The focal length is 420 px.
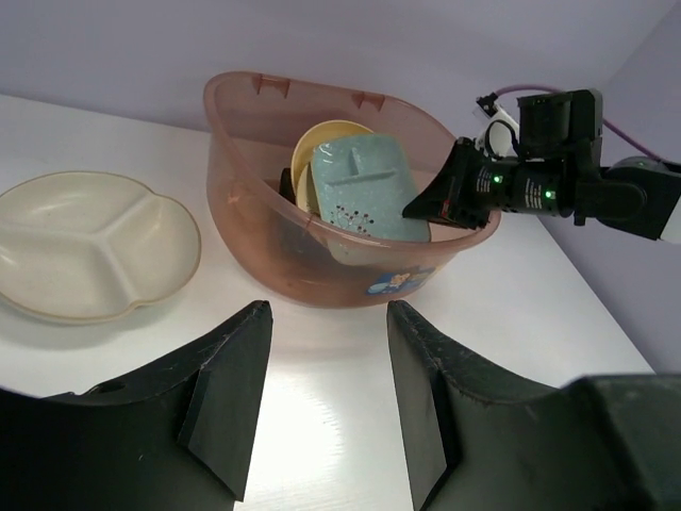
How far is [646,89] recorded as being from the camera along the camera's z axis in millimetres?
802

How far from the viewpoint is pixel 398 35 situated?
2.193 ft

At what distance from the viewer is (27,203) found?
44.3cm

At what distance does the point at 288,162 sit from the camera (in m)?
0.69

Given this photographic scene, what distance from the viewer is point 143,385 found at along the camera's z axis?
73 millimetres

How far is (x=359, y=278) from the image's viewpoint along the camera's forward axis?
1.615ft

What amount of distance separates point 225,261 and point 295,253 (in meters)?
0.12

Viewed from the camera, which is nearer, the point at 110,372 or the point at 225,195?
the point at 110,372

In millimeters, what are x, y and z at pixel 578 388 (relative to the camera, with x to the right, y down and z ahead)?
(21, 11, 36)

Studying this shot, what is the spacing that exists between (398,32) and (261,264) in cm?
44.4

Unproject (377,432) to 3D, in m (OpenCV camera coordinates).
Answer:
(0.037, 0.189, 0.459)

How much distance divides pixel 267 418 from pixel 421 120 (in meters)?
0.54

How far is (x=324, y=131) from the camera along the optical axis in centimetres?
63.1

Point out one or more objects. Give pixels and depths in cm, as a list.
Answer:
- orange-tan round plate [319, 138]: 62.6 cm

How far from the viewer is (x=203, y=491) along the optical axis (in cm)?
8.1

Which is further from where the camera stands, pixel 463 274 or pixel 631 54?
pixel 631 54

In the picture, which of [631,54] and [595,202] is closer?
[595,202]

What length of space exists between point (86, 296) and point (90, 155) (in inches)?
9.74
